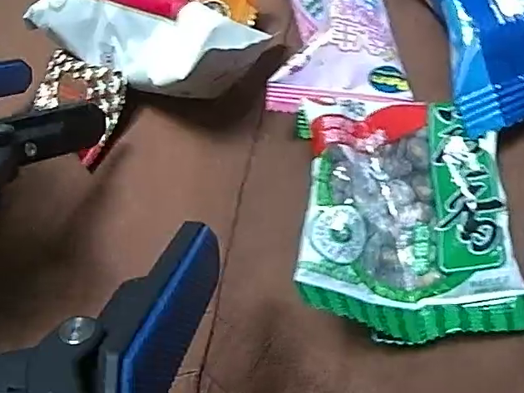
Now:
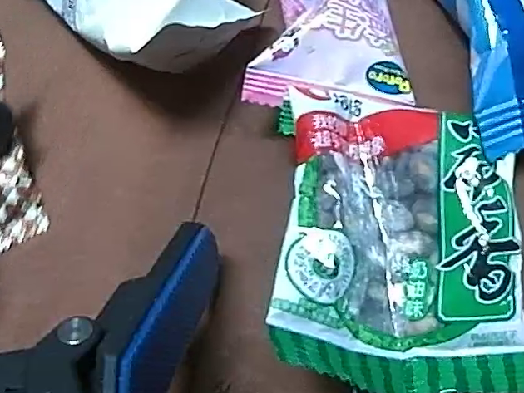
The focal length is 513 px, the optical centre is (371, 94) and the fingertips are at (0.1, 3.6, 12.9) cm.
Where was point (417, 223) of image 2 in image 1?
[417, 195]
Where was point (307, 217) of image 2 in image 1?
[324, 198]
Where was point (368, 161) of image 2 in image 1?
[374, 151]
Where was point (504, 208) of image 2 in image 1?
[487, 174]
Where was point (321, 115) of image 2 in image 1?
[330, 117]
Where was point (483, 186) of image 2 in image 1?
[467, 157]
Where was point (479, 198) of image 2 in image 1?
[465, 167]
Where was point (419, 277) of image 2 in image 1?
[422, 239]
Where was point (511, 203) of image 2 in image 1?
[493, 170]
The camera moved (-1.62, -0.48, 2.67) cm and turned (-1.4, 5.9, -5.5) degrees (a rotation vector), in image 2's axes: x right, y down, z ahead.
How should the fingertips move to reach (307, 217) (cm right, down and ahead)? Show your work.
Match in image 1: (324, 198)
Lens distortion: small
Without the rotation = (324, 198) rotated by (1.4, -5.9, 5.5) degrees = (261, 179)
Disparity in x = 261 - 307 = -46 px
Pixels from centre = 261 - 371 = -110 px
Depth = (focal length · move right - pixels from centre · move ahead) / disparity = (513 · (-1.62) - (-110) · 2.67) / (-46) = (-831.06 - (-293.7)) / (-46) = -537.36 / (-46) = 11.7 cm
Right of the camera = (x - centre x) · depth / focal length = (307 - 371) · 11.7 / 513 = -1.5 cm
Down from the camera = (y - centre y) · depth / focal length = (217 - 94) · 11.7 / 513 = 2.8 cm
From the fingertips = (right, down, depth) - fingertips = (-1.5, 2.8, 11.7) - (0.1, 3.6, 12.9) = (-1.6, -0.8, -1.2) cm
Between the fingers? maybe
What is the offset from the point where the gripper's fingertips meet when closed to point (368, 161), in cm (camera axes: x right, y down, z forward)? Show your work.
Match in image 1: (374, 151)
Lens distortion: small
Without the rotation = (374, 151) rotated by (1.4, -5.9, 5.5) degrees = (316, 136)
Disparity in x = 316 - 368 = -52 px
Pixels from centre = 316 - 371 = -55 px
Depth = (focal length · move right - pixels from centre · move ahead) / disparity = (513 · (-1.62) - (-55) · 2.67) / (-52) = (-831.06 - (-146.85)) / (-52) = -684.21 / (-52) = 13.2 cm
Right of the camera = (x - centre x) · depth / focal length = (368 - 371) · 13.2 / 513 = -0.1 cm
Down from the camera = (y - centre y) · depth / focal length = (161 - 94) · 13.2 / 513 = 1.7 cm
From the fingertips = (right, down, depth) - fingertips = (-0.1, 1.7, 13.2) - (0.1, 3.6, 12.9) = (-0.2, -1.9, 0.3) cm
Between the fingers? maybe
